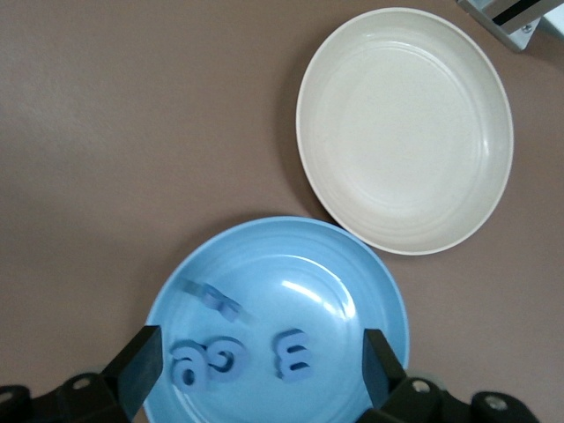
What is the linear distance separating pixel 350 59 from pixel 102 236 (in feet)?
0.76

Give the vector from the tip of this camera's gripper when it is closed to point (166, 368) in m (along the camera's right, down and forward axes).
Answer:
(-0.073, 0.045, 0.073)

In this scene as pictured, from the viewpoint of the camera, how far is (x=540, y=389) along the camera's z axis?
0.34m

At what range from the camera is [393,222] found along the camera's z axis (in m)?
0.29

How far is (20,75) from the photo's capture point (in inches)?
8.93

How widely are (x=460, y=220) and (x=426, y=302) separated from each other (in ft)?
0.26

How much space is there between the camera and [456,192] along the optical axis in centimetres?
30.2

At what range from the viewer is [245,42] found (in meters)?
0.27

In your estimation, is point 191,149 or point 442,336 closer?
point 191,149

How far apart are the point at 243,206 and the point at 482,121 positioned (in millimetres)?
226

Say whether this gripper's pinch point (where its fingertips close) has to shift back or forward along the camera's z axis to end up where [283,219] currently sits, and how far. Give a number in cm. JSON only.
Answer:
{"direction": "forward", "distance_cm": 7.8}

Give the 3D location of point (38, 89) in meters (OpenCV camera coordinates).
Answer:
(-0.167, -0.085, 0.229)

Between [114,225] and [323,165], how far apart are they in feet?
0.53

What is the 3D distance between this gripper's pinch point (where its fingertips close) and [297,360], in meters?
0.11

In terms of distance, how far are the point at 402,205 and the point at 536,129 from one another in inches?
6.86

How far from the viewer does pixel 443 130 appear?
302mm

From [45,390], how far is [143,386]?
154 millimetres

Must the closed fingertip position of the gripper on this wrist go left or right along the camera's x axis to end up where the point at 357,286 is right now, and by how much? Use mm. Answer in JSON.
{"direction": "right", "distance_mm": 68}

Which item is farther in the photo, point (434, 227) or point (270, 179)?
point (434, 227)

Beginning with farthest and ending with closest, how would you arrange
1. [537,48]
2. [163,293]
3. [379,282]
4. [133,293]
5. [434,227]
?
[537,48]
[434,227]
[379,282]
[133,293]
[163,293]

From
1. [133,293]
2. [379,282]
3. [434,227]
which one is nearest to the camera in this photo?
[133,293]

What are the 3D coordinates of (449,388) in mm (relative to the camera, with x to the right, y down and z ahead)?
(150, 158, 308)

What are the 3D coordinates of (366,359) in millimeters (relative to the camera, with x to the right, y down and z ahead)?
(34, 60, 142)

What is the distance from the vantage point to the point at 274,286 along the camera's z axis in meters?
0.26

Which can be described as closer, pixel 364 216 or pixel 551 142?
pixel 364 216

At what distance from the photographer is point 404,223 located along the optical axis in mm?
289

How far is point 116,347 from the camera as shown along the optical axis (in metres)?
0.24
